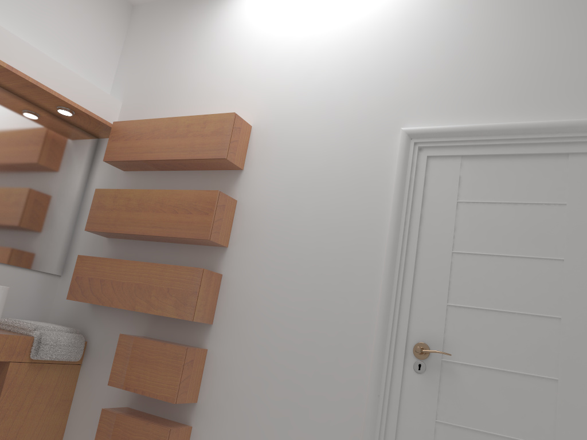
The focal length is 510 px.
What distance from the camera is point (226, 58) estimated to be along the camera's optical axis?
2899 mm

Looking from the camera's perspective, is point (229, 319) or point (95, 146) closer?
point (229, 319)

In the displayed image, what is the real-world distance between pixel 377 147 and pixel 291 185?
0.45 m

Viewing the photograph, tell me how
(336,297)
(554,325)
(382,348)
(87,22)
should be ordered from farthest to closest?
(87,22), (336,297), (382,348), (554,325)

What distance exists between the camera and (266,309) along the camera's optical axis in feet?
7.64

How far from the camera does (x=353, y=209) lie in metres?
2.27

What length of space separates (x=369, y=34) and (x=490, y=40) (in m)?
0.58

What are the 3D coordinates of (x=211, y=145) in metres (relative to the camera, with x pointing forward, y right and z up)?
(2.55, -0.41, 0.37)

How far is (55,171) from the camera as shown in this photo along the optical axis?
2.97 metres

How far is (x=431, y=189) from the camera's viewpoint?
2125 millimetres

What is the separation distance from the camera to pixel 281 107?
2.62 m

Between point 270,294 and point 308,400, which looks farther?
point 270,294

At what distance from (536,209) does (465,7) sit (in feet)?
3.28

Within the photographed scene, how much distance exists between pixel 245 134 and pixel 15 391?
1675 mm

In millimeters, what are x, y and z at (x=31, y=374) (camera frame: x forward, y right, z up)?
(2503, -1291, -763)

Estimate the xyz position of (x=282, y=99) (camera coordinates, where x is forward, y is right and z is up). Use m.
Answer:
(2.63, -0.06, 0.62)

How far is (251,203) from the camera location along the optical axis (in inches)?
99.9

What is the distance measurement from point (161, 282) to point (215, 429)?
72 centimetres

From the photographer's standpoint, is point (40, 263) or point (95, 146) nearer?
point (40, 263)

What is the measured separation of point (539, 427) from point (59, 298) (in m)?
2.56

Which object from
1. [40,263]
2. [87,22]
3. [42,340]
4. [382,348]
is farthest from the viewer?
[87,22]

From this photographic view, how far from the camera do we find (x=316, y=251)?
229 centimetres

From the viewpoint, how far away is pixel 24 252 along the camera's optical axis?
9.25 ft
